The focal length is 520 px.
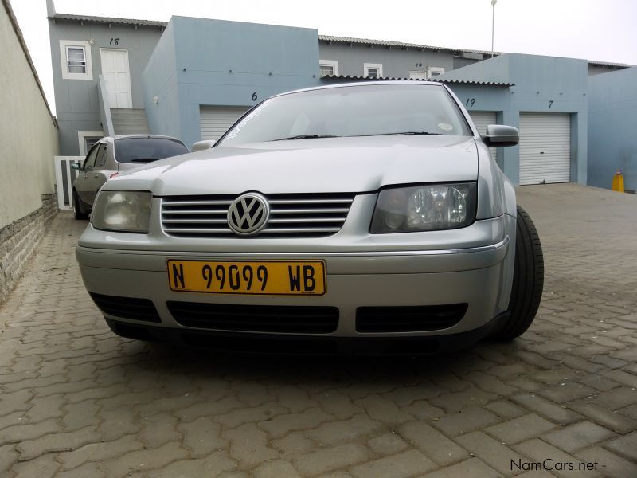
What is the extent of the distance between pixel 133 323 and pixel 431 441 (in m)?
1.33

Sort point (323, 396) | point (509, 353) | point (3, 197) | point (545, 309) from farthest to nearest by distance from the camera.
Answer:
point (3, 197)
point (545, 309)
point (509, 353)
point (323, 396)

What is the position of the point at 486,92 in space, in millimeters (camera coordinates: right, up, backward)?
(5229, 4583, -16094)

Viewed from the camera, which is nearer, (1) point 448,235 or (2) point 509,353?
(1) point 448,235

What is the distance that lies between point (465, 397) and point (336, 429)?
0.59 meters

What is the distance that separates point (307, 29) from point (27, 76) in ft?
24.1

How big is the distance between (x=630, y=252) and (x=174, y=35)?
416 inches

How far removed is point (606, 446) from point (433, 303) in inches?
28.1

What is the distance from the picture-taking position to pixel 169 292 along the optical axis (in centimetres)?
204

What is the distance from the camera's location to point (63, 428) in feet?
6.35

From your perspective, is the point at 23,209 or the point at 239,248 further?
the point at 23,209

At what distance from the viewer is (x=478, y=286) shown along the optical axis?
190 centimetres

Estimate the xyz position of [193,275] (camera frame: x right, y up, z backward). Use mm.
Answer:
(-483, -139, -1986)

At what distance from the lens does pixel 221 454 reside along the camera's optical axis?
1714 mm

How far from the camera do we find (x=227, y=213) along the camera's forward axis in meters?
2.00

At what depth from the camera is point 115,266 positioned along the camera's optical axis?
7.02 feet

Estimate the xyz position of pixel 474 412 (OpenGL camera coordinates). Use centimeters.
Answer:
(60, -66, -196)

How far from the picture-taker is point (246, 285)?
1.92 meters

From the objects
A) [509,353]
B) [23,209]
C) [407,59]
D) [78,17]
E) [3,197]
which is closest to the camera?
[509,353]

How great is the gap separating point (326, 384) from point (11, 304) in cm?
309

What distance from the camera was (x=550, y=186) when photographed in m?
17.2

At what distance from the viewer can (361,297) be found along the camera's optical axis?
1.86 meters

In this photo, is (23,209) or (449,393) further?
(23,209)
